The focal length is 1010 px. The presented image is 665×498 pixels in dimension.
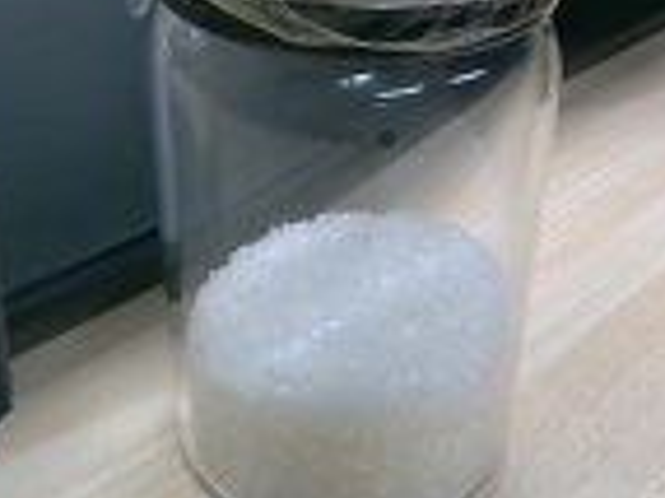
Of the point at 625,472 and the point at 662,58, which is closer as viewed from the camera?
the point at 625,472

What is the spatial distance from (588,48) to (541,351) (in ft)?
0.422

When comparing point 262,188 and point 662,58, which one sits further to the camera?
point 662,58

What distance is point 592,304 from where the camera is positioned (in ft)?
0.724

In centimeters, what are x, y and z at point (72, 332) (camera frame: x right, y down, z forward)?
(-5.3, 1.7, 21.5)

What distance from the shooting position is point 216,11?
4.97 inches

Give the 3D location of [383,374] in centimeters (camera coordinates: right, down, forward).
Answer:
(0.8, 1.8, 15.0)

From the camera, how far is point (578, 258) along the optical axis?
0.765 feet

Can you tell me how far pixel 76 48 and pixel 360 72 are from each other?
19.5 centimetres

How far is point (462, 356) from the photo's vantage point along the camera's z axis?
6.05 inches

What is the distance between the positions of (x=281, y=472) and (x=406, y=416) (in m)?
0.024

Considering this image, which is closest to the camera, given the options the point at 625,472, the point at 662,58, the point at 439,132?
the point at 439,132

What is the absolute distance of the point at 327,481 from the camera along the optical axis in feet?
0.537

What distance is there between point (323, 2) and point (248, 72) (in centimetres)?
1.6

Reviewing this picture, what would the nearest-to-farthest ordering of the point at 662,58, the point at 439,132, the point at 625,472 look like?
the point at 439,132
the point at 625,472
the point at 662,58

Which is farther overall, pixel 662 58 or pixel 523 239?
pixel 662 58

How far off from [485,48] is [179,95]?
4.4 centimetres

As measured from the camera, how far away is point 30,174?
0.813 ft

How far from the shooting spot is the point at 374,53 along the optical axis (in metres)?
0.122

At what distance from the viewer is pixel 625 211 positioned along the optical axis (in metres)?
0.248

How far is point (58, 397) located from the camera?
201 millimetres

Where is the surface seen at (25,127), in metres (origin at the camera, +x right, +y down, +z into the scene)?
(-0.079, -0.032, 0.265)
